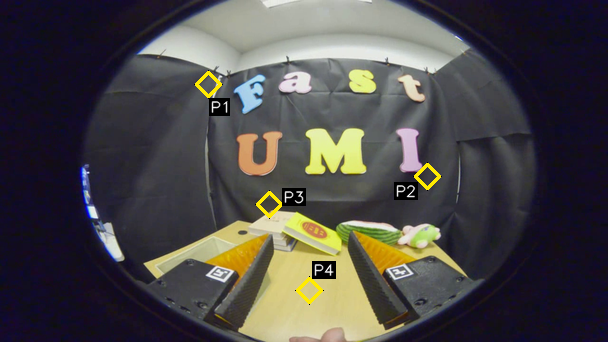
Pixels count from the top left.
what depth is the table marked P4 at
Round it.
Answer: 14 in
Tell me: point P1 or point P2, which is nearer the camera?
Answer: Point P2
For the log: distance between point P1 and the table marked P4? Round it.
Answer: 66 in
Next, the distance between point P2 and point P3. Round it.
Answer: 42 in
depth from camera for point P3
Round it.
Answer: 38 in
